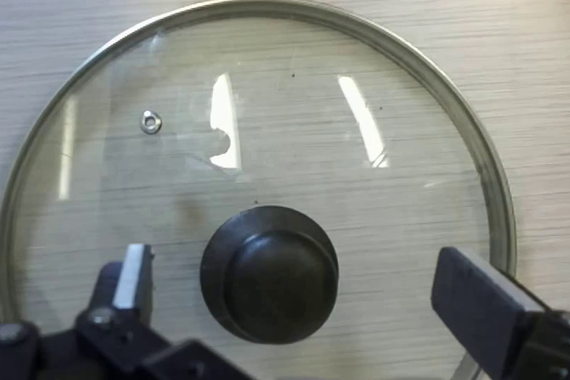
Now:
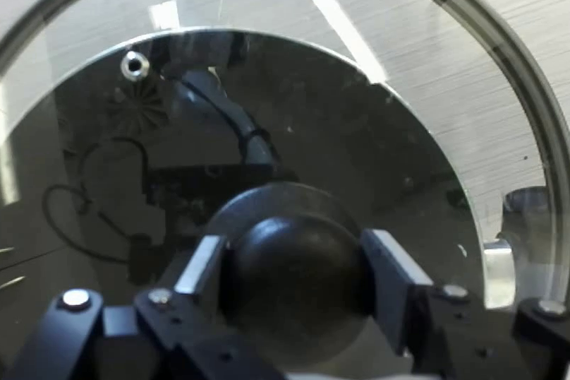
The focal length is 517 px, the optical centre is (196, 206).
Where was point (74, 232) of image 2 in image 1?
out of view
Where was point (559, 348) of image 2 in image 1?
on the gripper
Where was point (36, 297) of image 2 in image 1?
out of view
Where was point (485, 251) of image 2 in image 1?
out of view
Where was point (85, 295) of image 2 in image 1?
moved
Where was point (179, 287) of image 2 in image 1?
moved
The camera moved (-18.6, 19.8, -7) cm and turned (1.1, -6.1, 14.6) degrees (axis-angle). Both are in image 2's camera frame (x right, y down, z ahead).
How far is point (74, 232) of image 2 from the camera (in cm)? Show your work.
In image 1: out of view, so can't triangulate
Depth ≈ 20.7 cm
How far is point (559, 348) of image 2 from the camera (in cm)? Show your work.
In image 1: it moves with the camera, so can't triangulate
Depth ≈ 11.2 cm
